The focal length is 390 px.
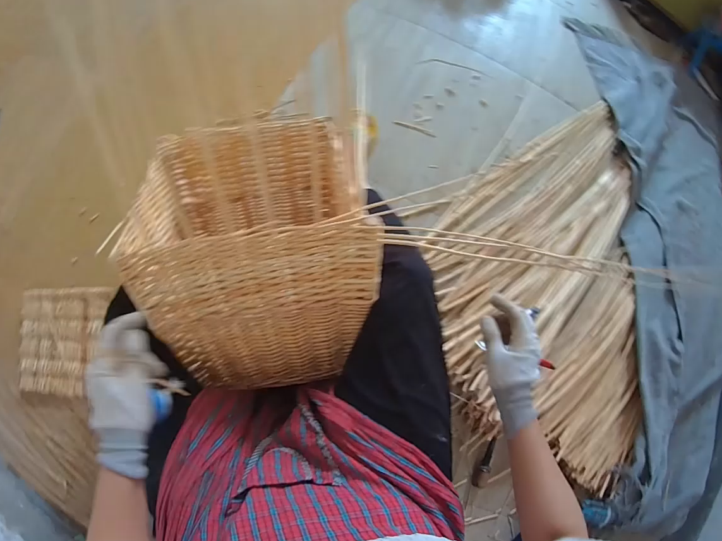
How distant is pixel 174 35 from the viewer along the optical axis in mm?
1062

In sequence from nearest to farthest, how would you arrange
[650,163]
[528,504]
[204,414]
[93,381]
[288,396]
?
[93,381] → [528,504] → [204,414] → [288,396] → [650,163]

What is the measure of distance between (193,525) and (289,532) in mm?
148

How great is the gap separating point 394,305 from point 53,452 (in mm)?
938

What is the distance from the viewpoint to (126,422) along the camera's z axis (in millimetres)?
303

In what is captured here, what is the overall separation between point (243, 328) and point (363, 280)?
0.184 m

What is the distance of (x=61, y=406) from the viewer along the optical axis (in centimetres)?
70.3

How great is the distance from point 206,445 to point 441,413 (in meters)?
0.322

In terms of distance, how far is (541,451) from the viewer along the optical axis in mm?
427

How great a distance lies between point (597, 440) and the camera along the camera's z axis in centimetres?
79.1

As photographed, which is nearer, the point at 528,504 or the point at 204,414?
the point at 528,504

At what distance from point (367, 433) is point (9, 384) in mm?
958

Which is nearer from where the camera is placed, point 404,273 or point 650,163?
point 404,273

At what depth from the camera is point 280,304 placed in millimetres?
510

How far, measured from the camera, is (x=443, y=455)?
483mm

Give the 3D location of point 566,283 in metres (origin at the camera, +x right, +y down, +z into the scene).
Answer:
(0.506, 0.031, 0.862)

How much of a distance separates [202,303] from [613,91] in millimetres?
1384

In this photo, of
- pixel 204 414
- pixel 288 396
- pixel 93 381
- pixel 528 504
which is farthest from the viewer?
pixel 288 396

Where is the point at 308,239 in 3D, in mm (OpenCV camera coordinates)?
(-59, -36, 436)

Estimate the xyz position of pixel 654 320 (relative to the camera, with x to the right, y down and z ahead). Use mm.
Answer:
(813, 133, 840)

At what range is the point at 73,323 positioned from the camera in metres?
0.759

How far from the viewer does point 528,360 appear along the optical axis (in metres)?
0.476
